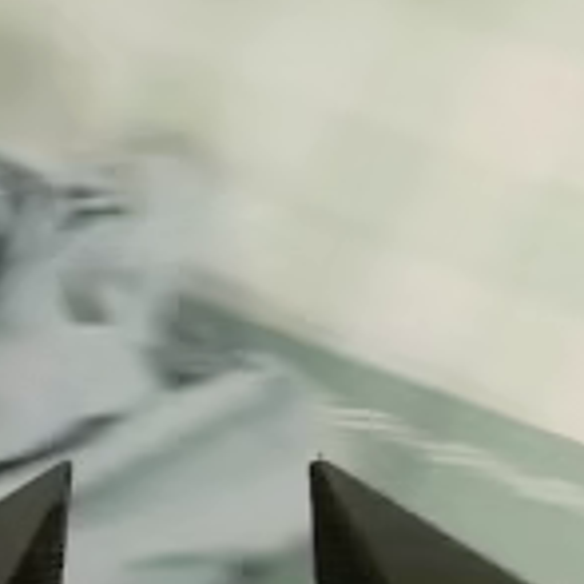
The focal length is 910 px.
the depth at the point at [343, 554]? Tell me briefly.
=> Approximately 0.172 m.
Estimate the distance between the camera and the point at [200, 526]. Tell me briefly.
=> 0.312 m or so.
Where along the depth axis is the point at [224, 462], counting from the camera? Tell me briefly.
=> Looks like 0.315 m.
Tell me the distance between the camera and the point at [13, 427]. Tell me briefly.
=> Around 0.310 m.
